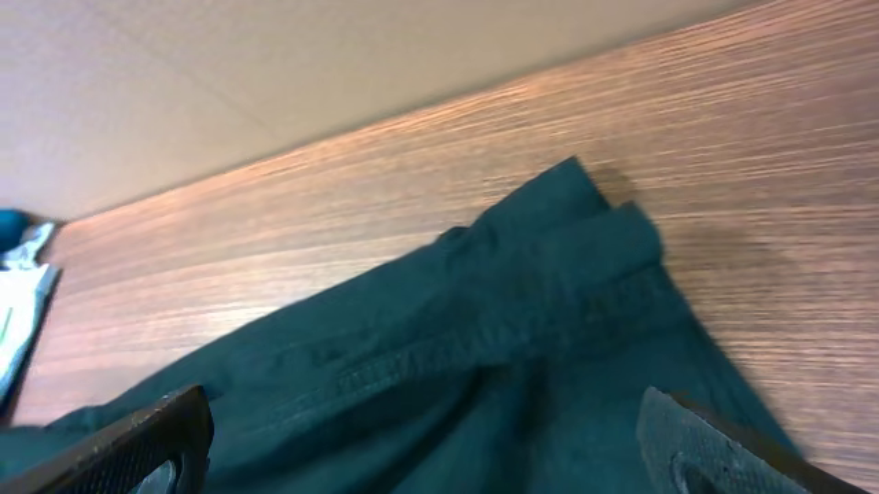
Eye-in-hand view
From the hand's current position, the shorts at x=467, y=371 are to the right.
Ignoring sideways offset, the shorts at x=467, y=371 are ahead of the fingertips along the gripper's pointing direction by 10cm.
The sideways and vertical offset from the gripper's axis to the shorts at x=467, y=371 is 2cm right and 7cm down.
